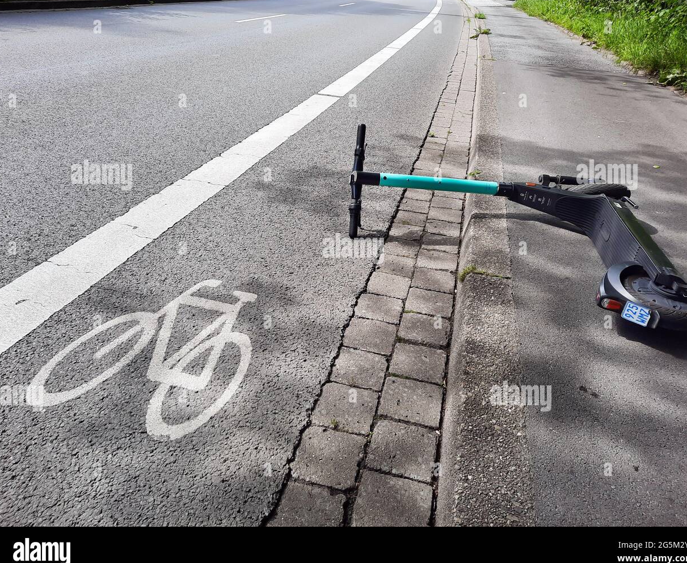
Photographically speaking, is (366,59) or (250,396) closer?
(250,396)

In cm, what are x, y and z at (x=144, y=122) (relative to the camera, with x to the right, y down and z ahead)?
(-199, -159, 508)

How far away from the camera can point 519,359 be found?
7.20 ft

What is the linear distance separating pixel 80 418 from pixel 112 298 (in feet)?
2.58

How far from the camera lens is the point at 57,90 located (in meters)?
5.80

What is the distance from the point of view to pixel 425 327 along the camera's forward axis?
8.28 ft

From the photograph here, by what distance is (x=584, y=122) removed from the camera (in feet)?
20.3

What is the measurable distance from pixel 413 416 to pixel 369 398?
0.19m

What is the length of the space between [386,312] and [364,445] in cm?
89

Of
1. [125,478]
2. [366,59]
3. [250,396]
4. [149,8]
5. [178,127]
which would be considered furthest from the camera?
[149,8]

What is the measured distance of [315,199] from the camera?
12.5 feet

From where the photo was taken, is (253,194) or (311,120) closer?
(253,194)

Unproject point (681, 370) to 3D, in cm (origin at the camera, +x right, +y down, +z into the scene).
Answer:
(149, 39, 221)

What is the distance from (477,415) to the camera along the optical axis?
188cm

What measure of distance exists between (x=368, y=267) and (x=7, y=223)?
2.19 m

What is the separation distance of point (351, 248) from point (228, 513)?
1908 mm

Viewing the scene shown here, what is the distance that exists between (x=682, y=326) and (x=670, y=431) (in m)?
0.56

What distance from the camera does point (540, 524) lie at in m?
1.56

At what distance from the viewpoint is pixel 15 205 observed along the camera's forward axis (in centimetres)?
329

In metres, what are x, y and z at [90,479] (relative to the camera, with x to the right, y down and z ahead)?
(-0.82, 0.64, 1.66)

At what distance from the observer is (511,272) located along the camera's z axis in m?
2.89

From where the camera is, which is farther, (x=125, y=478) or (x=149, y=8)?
(x=149, y=8)

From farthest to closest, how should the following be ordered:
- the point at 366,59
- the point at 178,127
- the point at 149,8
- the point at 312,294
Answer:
the point at 149,8, the point at 366,59, the point at 178,127, the point at 312,294
